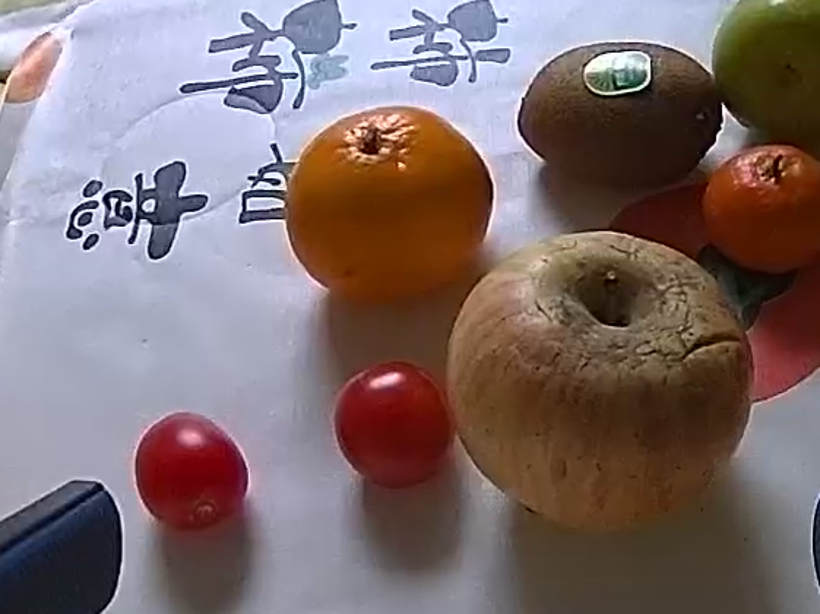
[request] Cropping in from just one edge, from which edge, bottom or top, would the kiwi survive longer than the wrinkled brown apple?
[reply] bottom
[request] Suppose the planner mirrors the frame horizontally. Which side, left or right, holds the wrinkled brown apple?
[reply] left
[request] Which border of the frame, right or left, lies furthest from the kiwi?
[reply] left
